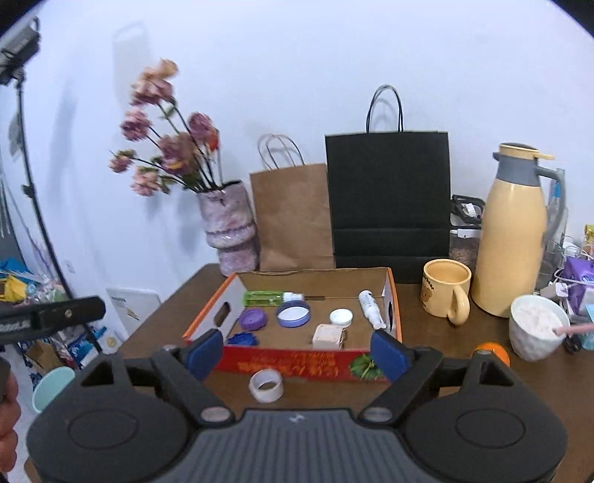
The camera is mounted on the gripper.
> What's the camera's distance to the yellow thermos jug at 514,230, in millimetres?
351 millimetres
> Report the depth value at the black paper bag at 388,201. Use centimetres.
52.6 centimetres
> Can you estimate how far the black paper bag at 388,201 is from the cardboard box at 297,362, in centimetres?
35.8 centimetres
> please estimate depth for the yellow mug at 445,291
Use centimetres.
43.5 centimetres
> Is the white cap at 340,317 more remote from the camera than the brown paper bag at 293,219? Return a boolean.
false
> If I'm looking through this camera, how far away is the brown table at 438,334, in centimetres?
42.4 centimetres
